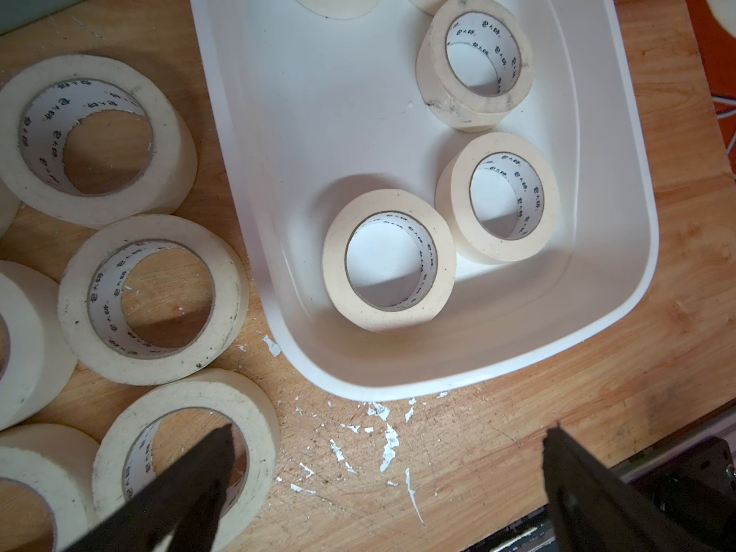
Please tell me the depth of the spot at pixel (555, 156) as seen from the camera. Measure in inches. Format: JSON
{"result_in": 12.8}
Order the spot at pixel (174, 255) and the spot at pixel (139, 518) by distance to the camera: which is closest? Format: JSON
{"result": "spot at pixel (139, 518)"}
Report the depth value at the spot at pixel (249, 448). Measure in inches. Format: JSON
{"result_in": 9.4}
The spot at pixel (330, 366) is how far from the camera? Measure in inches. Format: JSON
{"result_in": 8.3}
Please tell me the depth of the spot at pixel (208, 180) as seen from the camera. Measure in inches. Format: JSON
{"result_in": 10.7}
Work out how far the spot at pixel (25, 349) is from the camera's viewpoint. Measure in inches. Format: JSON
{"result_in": 8.6}
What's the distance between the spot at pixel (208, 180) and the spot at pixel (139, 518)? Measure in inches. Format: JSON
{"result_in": 10.1}
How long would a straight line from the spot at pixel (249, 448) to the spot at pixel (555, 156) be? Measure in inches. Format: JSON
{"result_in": 15.3}
